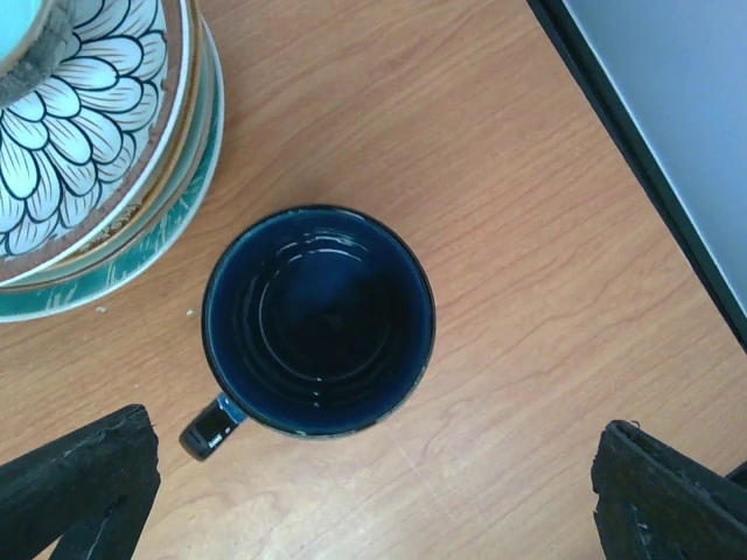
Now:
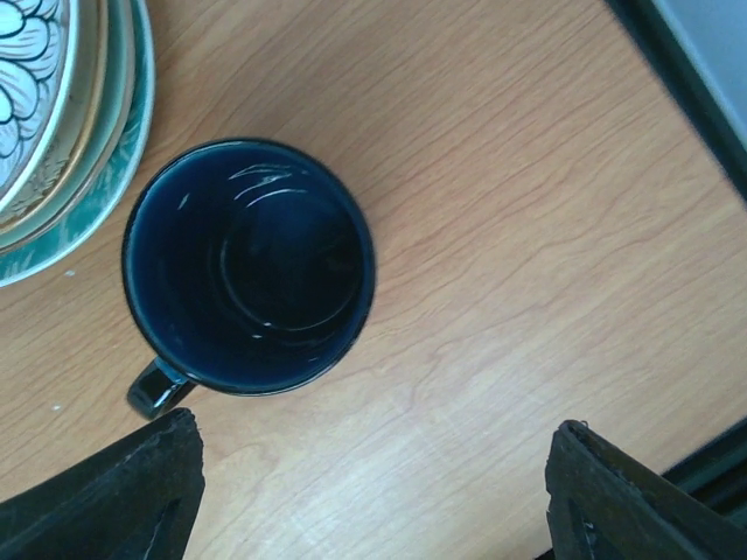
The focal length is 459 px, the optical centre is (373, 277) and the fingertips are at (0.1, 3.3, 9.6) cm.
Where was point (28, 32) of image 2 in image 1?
[120, 88]
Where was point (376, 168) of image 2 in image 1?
[407, 238]
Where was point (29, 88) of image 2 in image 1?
[113, 137]
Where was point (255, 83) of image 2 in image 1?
[304, 152]
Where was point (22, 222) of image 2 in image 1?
[84, 257]
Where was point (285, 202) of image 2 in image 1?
[324, 260]
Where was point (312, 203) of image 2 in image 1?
[348, 263]
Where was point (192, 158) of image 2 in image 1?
[273, 221]
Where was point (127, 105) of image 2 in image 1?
[198, 160]
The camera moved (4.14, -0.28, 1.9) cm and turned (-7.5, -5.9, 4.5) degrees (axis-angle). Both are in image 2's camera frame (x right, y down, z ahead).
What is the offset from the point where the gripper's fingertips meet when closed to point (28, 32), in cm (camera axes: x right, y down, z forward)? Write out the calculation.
Match in image 1: (120, 88)
Lens distortion: small
Corrected for the turn = (120, 88) rotated by (7.5, 5.9, -4.5) degrees = (149, 45)
Disparity in x = 149 - 28 = 121 px
Pixels from centre = 149 - 373 = -224 px
Depth = (focal length · move right - pixels from centre · move ahead) / disparity = (459 · 4.14 - (-224) · 1.9) / 121 = (1900.26 - (-425.6)) / 121 = 2325.86 / 121 = 19.2 cm
Right of the camera ≈ -14.6 cm
Down from the camera ≈ -10.4 cm
From the fingertips = (right, down, depth) - fingertips = (-14.6, -10.4, 19.2) - (0.1, 3.3, 9.6) = (-14.7, -13.7, 9.6) cm
Between the fingers? no
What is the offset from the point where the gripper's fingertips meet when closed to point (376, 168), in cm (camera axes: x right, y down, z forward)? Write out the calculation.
Match in image 1: (407, 238)
Lens distortion: small
Corrected for the turn = (407, 238) rotated by (7.5, 5.9, -4.5) degrees = (451, 171)
Disparity in x = 451 - 376 = 75 px
Pixels from centre = 451 - 373 = 78 px
Depth = (focal length · move right - pixels from centre · move ahead) / disparity = (459 · 4.14 - 78 · 1.9) / 75 = (1900.26 - 148.2) / 75 = 1752.06 / 75 = 23.4 cm
Right of the camera = (x - centre x) · depth / focal length = (376 - 373) · 23.4 / 459 = 0.2 cm
Down from the camera = (y - centre y) · depth / focal length = (168 - 277) · 23.4 / 459 = -5.6 cm
From the fingertips = (right, down, depth) - fingertips = (0.2, -5.6, 23.4) - (0.1, 3.3, 9.6) = (0.1, -8.9, 13.8) cm
Between the fingers? no
